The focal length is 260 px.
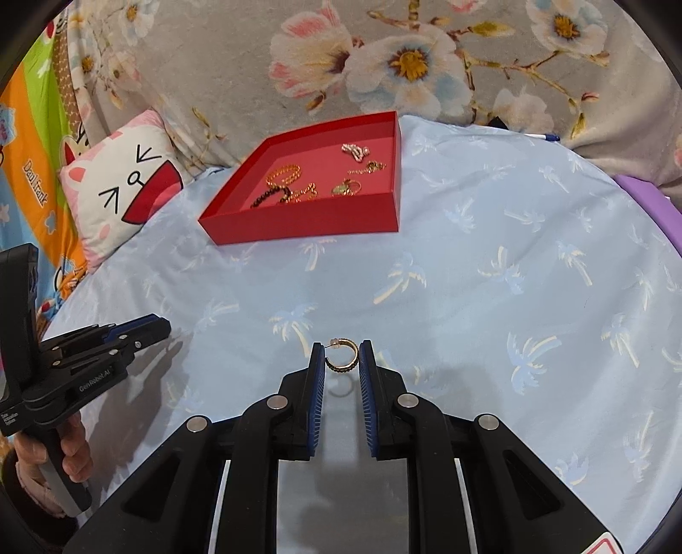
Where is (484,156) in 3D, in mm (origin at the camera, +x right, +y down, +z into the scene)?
(197, -181, 297)

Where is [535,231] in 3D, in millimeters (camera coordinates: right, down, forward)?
(197, -57, 213)

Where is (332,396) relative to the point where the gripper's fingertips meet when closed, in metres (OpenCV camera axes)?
(-0.008, 0.032, 0.025)

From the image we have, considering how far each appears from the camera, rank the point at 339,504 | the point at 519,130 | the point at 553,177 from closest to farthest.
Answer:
the point at 339,504 < the point at 553,177 < the point at 519,130

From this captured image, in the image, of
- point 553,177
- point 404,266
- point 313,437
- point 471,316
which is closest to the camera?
point 313,437

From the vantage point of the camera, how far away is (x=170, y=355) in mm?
205

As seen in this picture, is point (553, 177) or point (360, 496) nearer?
point (360, 496)

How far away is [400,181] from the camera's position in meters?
0.30

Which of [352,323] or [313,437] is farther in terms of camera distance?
[352,323]

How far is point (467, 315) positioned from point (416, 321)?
1.48 inches

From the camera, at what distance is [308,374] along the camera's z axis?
95 millimetres

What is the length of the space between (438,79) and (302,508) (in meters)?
0.56

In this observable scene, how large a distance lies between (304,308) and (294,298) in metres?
0.01

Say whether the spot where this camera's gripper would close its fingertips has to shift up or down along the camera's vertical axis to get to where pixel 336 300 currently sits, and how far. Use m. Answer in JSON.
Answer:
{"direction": "up", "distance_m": 0.025}

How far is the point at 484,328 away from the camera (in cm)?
16.1

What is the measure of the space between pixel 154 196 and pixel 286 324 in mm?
560

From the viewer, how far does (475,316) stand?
17.0 cm

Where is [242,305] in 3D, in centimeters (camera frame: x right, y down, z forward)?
(-9.2, 1.8, 23.1)

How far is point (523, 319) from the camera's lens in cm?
15.7

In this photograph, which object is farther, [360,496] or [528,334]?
[528,334]

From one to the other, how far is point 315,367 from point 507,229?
0.23 metres

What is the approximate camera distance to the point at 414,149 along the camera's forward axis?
0.34 metres

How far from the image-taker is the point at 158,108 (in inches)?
18.64

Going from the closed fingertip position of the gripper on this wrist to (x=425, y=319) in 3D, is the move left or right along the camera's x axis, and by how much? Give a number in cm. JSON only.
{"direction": "right", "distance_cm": 5.7}

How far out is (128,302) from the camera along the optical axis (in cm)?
28.7

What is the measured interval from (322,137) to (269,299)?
1.070 feet

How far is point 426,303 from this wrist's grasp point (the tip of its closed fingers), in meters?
0.09
